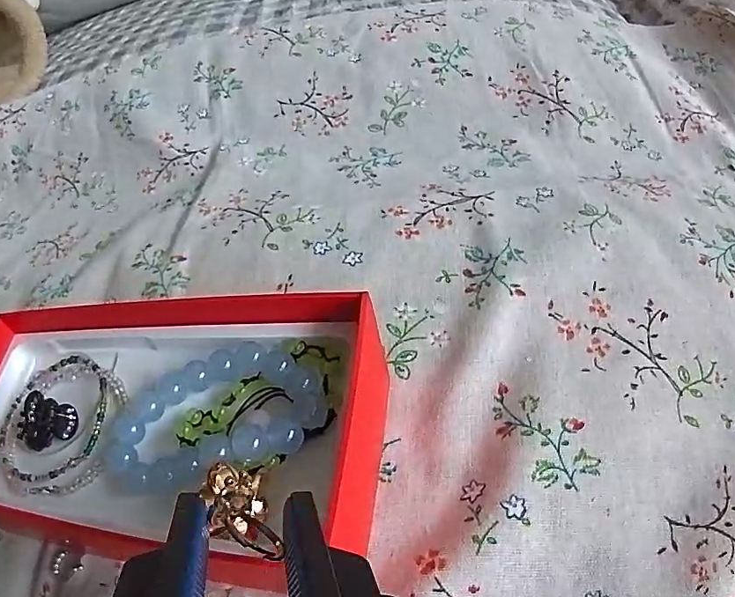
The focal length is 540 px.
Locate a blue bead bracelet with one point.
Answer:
[149,420]

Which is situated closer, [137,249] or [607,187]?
[607,187]

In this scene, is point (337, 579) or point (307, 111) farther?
point (307, 111)

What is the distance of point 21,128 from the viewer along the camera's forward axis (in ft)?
1.384

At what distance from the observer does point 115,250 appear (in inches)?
12.06

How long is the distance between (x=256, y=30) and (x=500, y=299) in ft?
1.018

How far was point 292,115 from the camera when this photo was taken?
0.378 meters

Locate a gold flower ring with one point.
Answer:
[235,501]

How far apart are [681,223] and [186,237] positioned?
0.272 metres

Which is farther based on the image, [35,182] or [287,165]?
[35,182]

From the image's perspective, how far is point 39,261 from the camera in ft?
1.104

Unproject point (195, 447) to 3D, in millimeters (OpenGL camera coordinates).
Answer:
(-54, -48, -163)

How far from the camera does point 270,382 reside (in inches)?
7.11

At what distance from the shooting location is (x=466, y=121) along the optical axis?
34.8 cm

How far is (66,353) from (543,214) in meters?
0.240

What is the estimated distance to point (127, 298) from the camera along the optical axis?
0.277m

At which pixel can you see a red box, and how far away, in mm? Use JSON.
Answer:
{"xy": [175, 308], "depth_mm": 197}

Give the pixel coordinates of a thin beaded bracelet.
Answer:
(61, 473)

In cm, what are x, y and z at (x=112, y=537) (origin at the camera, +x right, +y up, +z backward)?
(-7.6, -7.3, -14.1)

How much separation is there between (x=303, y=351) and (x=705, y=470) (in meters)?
0.163

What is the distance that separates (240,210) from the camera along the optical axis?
0.311 meters
